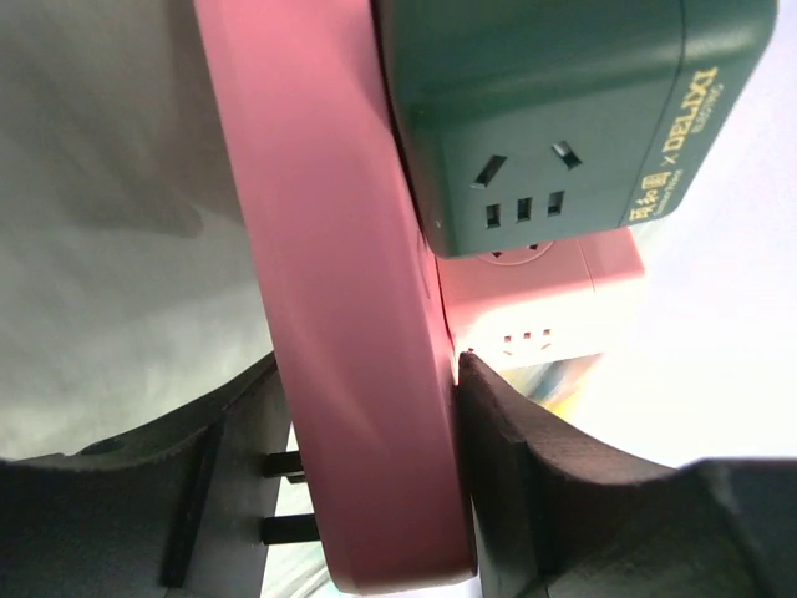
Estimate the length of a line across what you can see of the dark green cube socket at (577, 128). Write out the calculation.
True size ~ 5.4 cm
Edges: (397, 128), (719, 128)
Size in the image = 719 - 397 = 322 px
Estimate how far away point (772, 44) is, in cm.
31.2
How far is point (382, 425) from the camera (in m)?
0.096
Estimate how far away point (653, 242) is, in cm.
51.5
